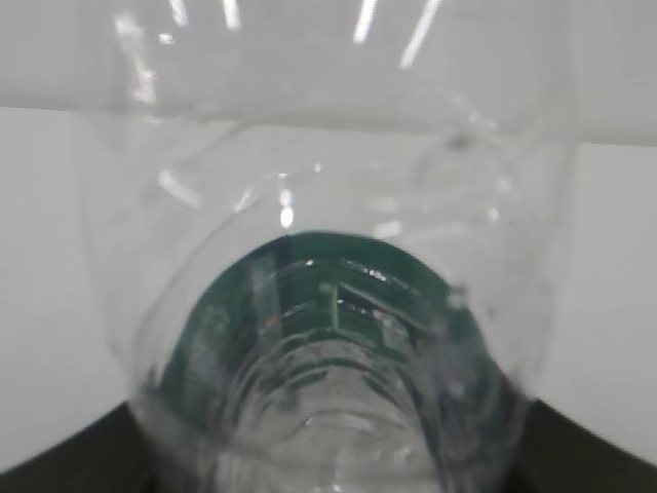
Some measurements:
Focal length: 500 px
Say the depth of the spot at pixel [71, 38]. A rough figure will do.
It's roughly 36cm from the lens.
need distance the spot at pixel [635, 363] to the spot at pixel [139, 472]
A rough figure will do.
approx 19cm
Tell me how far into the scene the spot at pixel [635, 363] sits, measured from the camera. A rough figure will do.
Roughly 19cm from the viewpoint.
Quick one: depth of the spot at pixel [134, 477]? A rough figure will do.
It's 6cm away.
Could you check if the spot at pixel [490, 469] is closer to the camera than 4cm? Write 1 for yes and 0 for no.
0
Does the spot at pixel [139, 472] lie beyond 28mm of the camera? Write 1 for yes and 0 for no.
1
